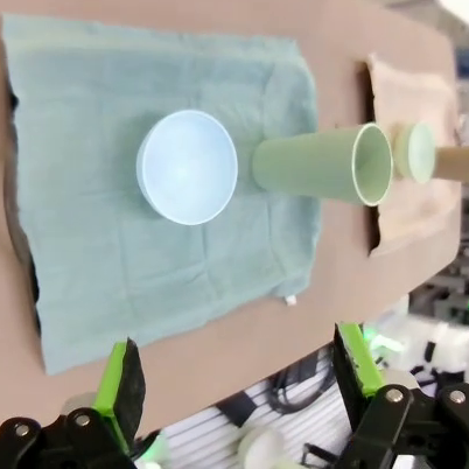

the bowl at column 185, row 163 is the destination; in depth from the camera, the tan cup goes closer
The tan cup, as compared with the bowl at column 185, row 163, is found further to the right in the image.
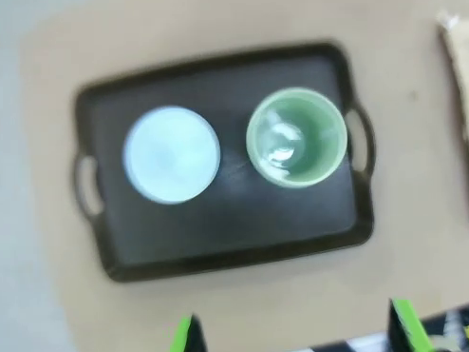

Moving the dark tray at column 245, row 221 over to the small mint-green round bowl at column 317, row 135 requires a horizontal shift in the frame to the right.
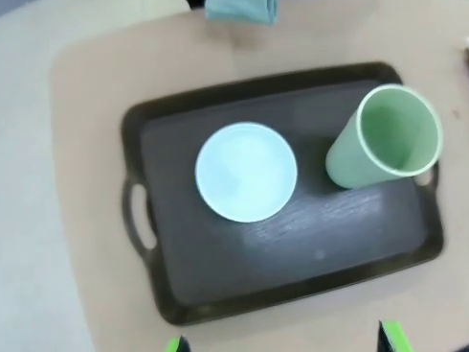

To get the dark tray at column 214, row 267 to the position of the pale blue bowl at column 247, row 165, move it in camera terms 4.2cm right, 12.6cm up and 2.0cm back.
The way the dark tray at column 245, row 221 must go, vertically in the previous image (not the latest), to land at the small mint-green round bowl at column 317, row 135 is up.
